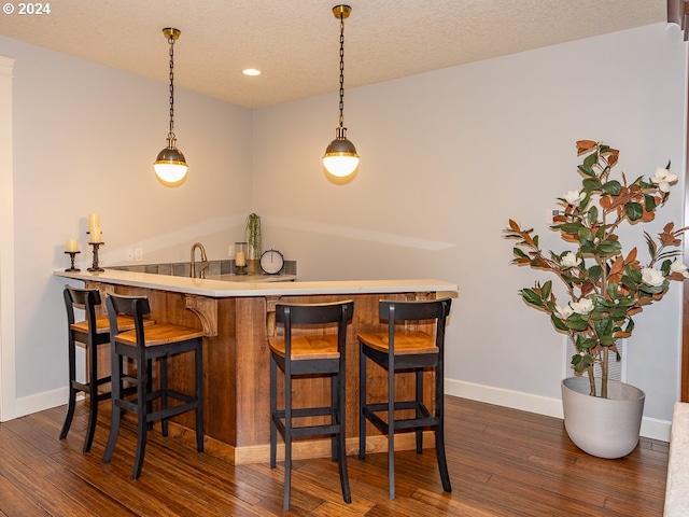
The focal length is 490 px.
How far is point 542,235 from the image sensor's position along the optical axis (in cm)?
369

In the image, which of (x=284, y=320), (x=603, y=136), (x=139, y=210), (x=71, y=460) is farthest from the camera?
(x=139, y=210)

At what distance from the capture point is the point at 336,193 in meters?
4.84

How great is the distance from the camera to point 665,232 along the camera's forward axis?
300 centimetres

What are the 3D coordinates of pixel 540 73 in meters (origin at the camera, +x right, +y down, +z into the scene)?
(1.48, -1.39, 3.67)

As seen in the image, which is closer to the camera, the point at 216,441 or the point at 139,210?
the point at 216,441

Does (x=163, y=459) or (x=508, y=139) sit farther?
(x=508, y=139)

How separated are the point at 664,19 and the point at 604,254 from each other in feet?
5.32

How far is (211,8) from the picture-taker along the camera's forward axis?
297cm

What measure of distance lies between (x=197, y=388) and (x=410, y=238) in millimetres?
2242

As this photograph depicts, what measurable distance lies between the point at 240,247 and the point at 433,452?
3.18 metres

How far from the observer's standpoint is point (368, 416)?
9.23 ft

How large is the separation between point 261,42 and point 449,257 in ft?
7.36

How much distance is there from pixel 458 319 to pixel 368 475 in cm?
176

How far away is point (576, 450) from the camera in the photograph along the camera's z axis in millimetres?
3088

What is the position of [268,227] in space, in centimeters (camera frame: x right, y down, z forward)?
(-84, -34, 541)

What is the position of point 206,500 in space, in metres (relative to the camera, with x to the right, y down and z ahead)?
(-0.70, 1.23, 2.48)

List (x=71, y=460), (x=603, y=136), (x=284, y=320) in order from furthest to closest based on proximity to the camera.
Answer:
(x=603, y=136) → (x=71, y=460) → (x=284, y=320)

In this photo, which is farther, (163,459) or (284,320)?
(163,459)

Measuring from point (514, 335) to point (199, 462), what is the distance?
2469 mm

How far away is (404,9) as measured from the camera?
3.00 meters

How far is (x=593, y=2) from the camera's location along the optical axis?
9.59ft

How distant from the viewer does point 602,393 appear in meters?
3.04
